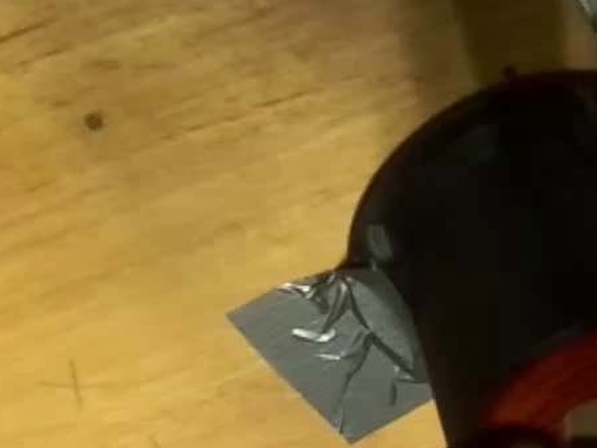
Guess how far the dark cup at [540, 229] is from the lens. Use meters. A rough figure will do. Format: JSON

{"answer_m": 0.20}

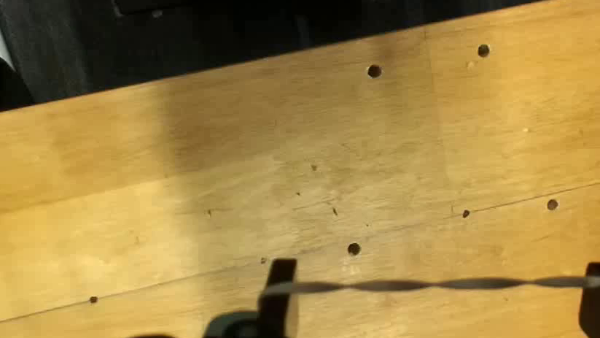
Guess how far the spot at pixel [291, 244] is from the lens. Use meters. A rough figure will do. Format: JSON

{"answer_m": 0.40}

